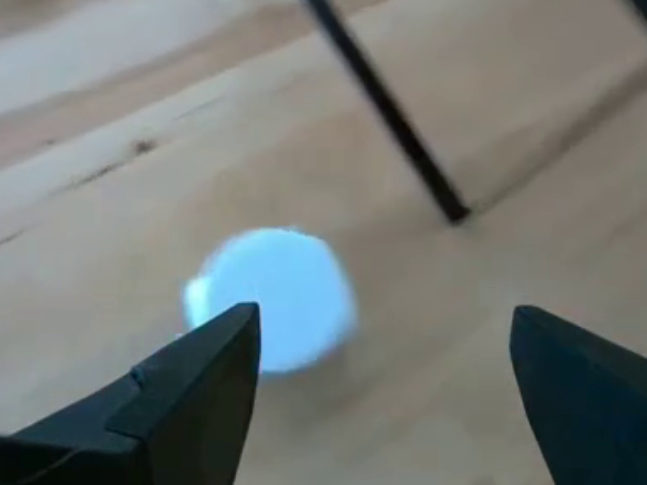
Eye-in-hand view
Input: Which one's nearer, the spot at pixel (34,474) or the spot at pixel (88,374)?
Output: the spot at pixel (34,474)
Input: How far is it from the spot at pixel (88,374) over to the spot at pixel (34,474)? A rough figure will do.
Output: 199 millimeters
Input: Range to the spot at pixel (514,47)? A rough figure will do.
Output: 273 millimeters
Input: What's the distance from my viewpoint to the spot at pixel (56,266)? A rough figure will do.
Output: 229 millimeters
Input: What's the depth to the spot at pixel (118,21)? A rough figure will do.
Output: 255 millimeters
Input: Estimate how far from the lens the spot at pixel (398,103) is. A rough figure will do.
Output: 260 millimeters
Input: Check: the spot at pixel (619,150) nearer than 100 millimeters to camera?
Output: no
